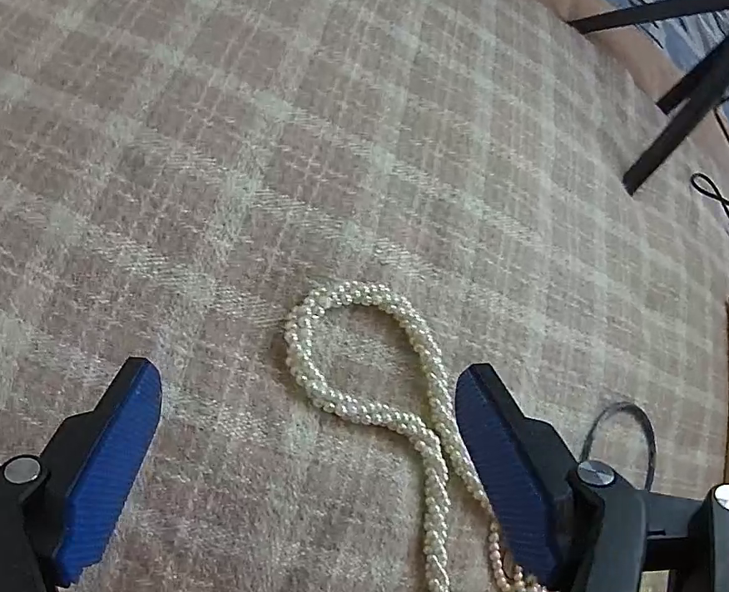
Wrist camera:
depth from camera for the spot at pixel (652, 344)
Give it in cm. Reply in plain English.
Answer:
Relative to the camera, the spot at pixel (652, 344) sits at a depth of 27.4 cm.
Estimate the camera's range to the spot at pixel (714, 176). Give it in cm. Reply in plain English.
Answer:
Seen from the camera, the spot at pixel (714, 176) lies at a depth of 39.0 cm.
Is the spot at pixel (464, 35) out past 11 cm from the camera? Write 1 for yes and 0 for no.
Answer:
1
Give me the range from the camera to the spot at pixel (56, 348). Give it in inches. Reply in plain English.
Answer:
Along the camera's viewing axis, the spot at pixel (56, 348) is 5.4 in out.
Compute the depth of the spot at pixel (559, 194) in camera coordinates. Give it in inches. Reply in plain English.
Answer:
Along the camera's viewing axis, the spot at pixel (559, 194) is 10.4 in out.
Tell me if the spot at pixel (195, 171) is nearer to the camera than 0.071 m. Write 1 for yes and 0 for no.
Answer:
0
